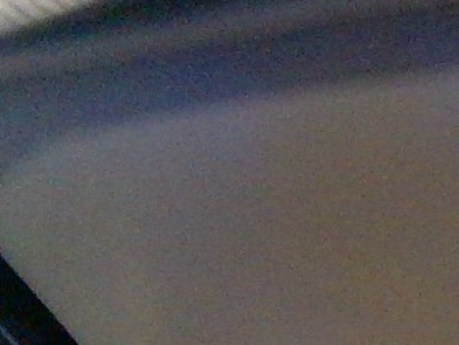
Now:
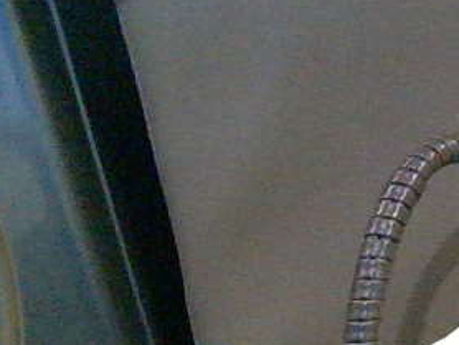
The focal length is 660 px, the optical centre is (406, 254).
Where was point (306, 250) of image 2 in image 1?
out of view
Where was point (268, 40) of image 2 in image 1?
[126, 235]
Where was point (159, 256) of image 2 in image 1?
out of view
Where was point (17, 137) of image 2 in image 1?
out of view
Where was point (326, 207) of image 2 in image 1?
out of view
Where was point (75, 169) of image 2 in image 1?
out of view
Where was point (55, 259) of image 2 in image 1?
out of view
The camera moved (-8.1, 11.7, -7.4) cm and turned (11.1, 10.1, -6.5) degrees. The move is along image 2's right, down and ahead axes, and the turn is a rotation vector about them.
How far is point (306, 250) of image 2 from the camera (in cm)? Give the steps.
Same point in image 1: out of view, so can't triangulate
Depth ≈ 33.6 cm
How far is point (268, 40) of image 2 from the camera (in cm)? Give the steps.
Same point in image 1: (126, 235)
Lens distortion: small
With the camera's turn undone = (126, 235) rotated by (-11.1, -10.1, 6.5) degrees = (-31, 326)
Shift in x = -31 − 268 = -299 px
Pixels from centre = -31 − 406 = -437 px
Depth = (focal length × move right − pixels from centre × move ahead) ÷ shift = (660 × (-8.1) − (-437) × (-7.4)) ÷ (-299) = (-5346 − 3233.8) ÷ (-299) = -8579.8 ÷ (-299) = 28.7 cm
